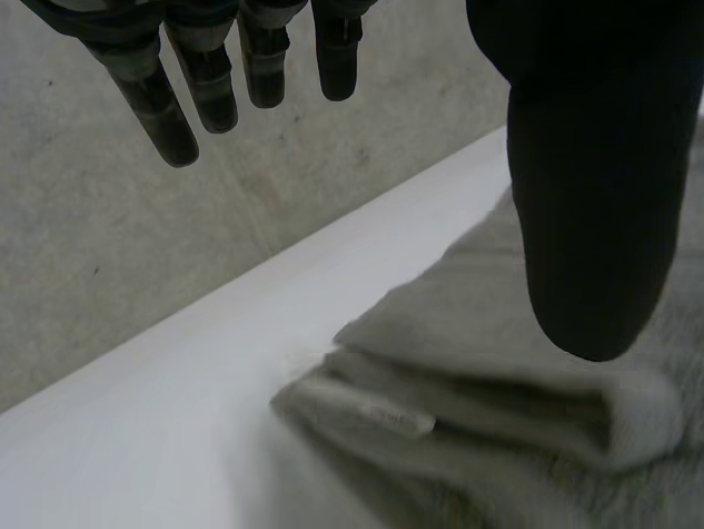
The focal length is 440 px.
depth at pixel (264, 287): 55 cm
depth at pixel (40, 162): 52 cm
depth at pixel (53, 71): 52 cm
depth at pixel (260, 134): 64 cm
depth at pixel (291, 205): 67 cm
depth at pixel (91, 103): 54 cm
